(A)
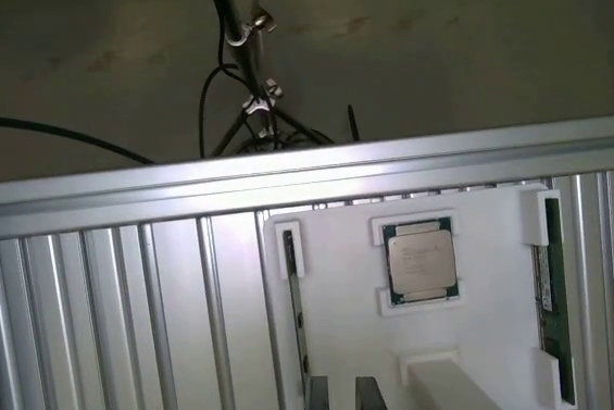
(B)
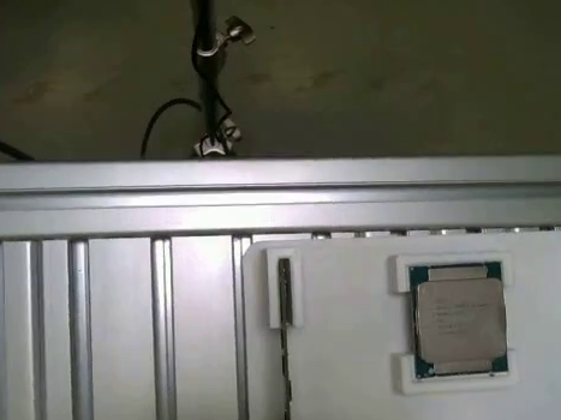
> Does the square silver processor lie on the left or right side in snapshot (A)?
right
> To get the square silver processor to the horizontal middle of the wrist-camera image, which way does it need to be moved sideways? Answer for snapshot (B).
left
